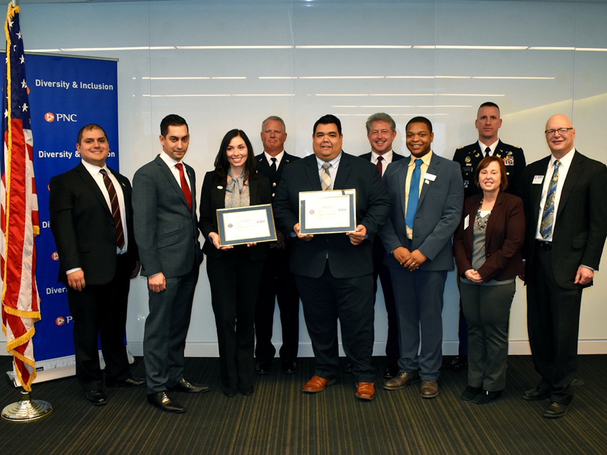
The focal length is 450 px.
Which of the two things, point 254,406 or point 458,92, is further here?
point 458,92

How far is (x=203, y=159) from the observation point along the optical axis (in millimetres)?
4050

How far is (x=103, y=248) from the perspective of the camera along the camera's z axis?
2978mm

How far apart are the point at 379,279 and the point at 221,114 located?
6.79ft

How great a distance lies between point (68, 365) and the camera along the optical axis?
140 inches

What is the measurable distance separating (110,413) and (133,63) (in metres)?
2.91

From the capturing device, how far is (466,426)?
106 inches

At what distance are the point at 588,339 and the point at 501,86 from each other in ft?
8.12

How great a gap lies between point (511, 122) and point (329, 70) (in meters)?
1.72

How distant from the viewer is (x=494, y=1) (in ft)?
13.0

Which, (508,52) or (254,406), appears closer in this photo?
(254,406)

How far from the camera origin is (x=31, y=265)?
296 centimetres

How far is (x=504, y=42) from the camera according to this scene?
13.2ft

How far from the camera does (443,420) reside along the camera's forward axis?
2772 mm

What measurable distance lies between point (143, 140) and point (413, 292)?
269 centimetres

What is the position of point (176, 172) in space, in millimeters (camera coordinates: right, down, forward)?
(-831, -361, 2921)

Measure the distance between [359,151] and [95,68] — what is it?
235 cm

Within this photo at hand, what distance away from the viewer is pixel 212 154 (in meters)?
4.05

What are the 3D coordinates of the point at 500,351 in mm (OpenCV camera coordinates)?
(1292, 819, 2926)

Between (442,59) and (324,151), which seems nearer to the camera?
(324,151)

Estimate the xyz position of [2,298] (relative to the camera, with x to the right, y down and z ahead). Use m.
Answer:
(-1.97, 0.47, 2.92)
